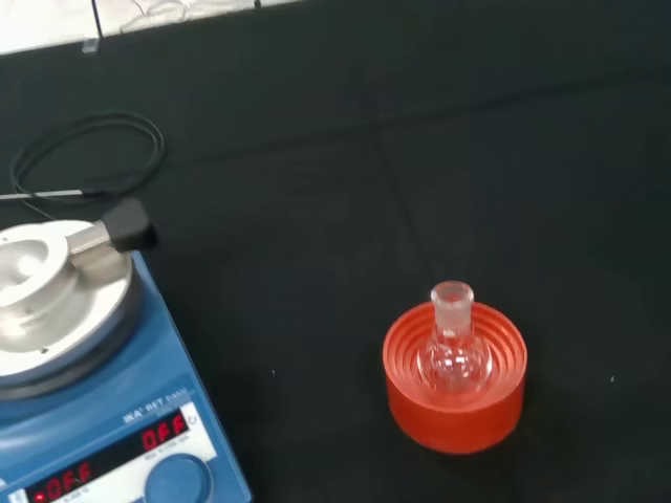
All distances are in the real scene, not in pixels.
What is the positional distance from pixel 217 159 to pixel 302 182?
106 millimetres

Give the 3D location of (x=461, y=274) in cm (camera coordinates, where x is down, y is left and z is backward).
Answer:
(1.8, -10.4, -53.8)

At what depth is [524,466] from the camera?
42.0 cm

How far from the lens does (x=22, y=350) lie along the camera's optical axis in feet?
1.37

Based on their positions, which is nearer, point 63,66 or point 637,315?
point 637,315

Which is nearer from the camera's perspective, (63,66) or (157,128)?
(157,128)

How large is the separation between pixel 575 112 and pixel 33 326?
549mm

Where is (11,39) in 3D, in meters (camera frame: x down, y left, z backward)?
(-0.856, 1.311, -2.587)

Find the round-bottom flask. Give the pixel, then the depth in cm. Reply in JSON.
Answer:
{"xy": [452, 347], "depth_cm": 41.7}

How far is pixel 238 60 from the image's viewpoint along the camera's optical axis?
2.709ft

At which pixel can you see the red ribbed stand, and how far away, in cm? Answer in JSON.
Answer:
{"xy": [455, 430], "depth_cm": 40.9}

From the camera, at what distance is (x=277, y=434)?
45.5cm

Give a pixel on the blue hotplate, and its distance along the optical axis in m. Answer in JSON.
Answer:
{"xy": [94, 420], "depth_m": 0.415}

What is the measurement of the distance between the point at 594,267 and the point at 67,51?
0.74 metres

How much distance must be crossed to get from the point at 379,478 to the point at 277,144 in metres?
0.39

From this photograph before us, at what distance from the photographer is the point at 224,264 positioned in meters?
0.58

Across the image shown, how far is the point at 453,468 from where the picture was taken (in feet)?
1.39

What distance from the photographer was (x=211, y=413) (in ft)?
1.38

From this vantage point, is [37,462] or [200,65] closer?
[37,462]

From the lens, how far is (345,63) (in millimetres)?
793
